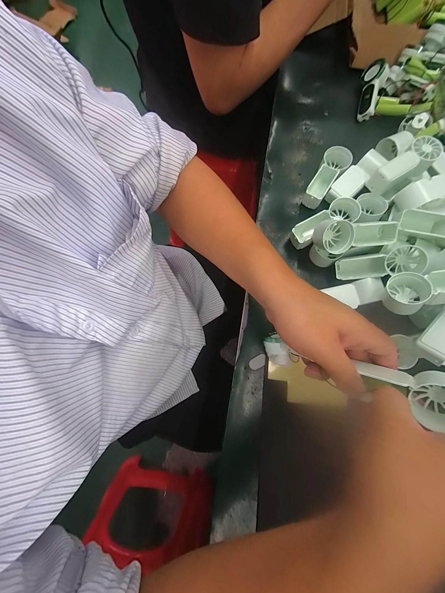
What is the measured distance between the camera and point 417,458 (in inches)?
5.59

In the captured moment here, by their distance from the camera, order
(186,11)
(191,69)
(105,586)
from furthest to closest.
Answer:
(191,69) > (186,11) > (105,586)

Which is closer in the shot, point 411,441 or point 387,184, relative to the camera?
point 411,441

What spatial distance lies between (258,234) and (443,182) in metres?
0.272

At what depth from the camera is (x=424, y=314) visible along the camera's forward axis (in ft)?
0.957

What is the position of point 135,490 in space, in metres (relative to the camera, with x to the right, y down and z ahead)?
(-0.347, 0.771, 0.928)

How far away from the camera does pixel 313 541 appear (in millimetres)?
148

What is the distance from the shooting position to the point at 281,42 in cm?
33.4

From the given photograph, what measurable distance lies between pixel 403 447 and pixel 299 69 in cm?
58.6

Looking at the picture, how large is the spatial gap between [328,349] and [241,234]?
0.139 meters

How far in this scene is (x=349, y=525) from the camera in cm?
14.1

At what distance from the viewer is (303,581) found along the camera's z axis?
13.7 centimetres

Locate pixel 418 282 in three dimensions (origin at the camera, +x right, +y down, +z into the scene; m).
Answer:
(0.223, -0.016, 0.265)

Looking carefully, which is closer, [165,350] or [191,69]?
[165,350]

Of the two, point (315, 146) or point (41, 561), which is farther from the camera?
point (315, 146)

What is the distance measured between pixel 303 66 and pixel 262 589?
0.679 metres

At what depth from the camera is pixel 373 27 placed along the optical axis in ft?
1.343

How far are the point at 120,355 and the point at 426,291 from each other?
0.364m

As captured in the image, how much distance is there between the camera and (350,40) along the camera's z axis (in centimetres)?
39.2

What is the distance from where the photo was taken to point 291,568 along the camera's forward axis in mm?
144

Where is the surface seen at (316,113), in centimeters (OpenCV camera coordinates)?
(16.0, -31.1, 39.7)

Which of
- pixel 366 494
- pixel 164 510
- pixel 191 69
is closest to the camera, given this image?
pixel 366 494

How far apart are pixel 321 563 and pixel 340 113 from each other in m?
0.554
